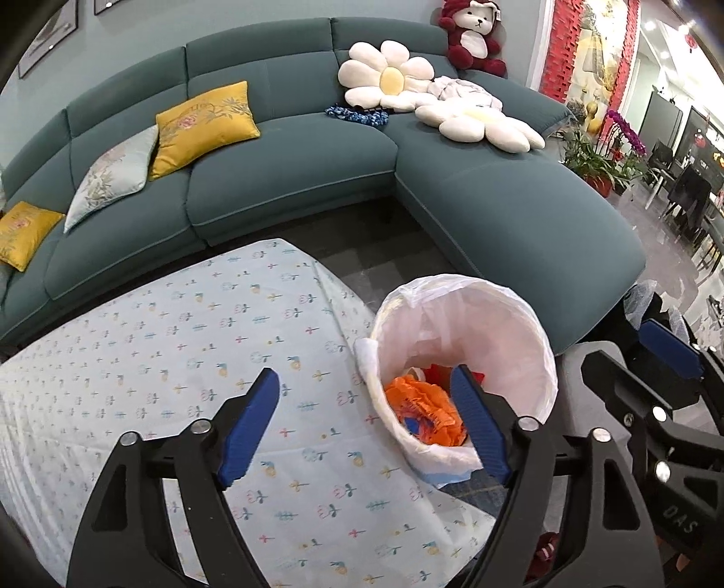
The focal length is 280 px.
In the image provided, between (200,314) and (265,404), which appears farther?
(200,314)

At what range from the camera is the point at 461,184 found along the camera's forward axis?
0.66 metres

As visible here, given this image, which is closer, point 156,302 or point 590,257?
point 156,302

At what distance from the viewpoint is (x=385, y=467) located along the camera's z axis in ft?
0.83

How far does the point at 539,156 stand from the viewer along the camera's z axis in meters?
0.78

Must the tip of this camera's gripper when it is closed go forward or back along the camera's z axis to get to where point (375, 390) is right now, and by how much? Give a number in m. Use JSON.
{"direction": "forward", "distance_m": 0.147}

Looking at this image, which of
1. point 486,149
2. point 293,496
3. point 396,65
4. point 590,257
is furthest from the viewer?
point 396,65

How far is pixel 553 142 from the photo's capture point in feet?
4.13

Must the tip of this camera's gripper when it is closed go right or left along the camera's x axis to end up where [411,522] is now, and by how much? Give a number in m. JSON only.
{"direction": "right", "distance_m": 0.050}

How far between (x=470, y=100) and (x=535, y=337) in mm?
1223

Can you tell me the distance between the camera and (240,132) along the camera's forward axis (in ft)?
2.49

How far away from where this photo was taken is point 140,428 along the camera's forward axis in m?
0.25

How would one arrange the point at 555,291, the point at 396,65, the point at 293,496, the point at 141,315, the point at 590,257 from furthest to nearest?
the point at 396,65 > the point at 590,257 > the point at 555,291 > the point at 141,315 > the point at 293,496

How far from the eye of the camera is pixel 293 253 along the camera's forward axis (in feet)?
1.44

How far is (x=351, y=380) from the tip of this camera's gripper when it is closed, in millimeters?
195

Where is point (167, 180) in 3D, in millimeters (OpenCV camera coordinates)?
(-650, -377, 704)

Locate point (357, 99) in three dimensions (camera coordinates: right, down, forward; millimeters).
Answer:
(-25, -849, 1006)

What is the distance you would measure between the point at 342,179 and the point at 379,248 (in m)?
0.34

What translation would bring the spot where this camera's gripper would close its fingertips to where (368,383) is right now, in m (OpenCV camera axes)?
(0.006, 0.060, 0.155)

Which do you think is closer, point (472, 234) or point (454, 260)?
point (472, 234)

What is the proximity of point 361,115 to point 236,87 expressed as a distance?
1.816ft

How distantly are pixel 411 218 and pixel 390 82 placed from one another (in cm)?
69.5

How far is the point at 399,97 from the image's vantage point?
103.7cm

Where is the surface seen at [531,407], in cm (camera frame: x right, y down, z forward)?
(21.7, 14.6, 29.1)

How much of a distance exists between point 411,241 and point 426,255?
9.4 cm

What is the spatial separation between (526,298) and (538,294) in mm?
29

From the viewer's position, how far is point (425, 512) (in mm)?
221
